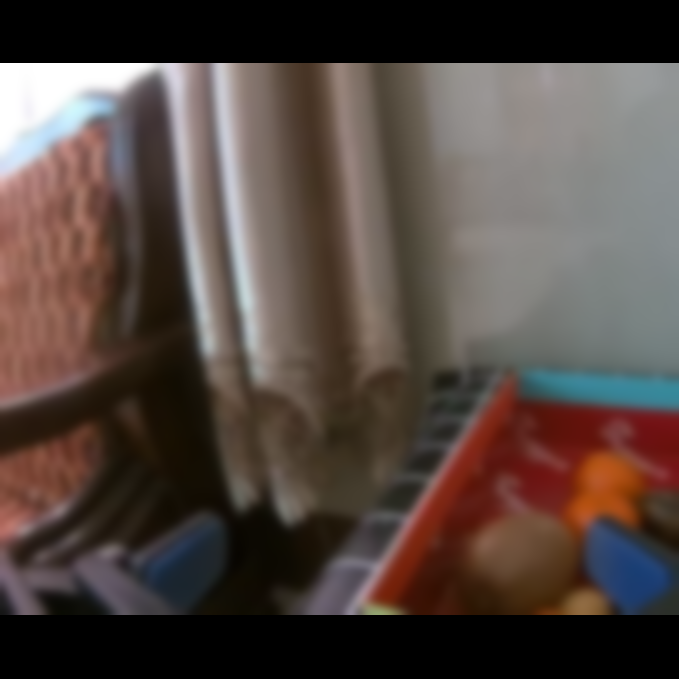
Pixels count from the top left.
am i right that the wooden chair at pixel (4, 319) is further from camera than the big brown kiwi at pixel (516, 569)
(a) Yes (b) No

a

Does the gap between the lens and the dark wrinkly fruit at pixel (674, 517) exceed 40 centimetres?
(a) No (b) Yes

a

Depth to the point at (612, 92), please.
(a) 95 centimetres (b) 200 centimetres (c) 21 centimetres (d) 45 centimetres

d

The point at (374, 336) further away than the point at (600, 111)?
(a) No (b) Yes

b

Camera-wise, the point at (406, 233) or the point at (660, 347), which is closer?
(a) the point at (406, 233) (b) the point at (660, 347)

b

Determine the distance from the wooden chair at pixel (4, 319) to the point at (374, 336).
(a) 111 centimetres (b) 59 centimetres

b

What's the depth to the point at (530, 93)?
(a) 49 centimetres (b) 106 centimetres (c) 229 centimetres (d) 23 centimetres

a

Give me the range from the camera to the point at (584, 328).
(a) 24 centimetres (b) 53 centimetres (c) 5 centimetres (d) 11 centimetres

b

